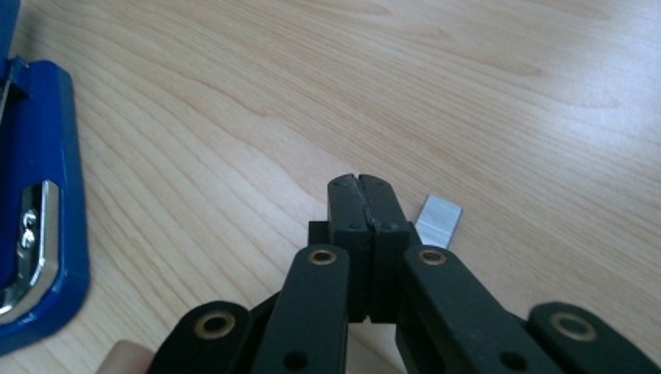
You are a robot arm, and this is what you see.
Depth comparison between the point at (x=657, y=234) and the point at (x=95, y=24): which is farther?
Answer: point at (x=95, y=24)
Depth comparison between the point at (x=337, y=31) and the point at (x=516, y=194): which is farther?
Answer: point at (x=337, y=31)
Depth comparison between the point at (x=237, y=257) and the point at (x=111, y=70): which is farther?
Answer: point at (x=111, y=70)
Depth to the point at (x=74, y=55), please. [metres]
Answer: 0.184
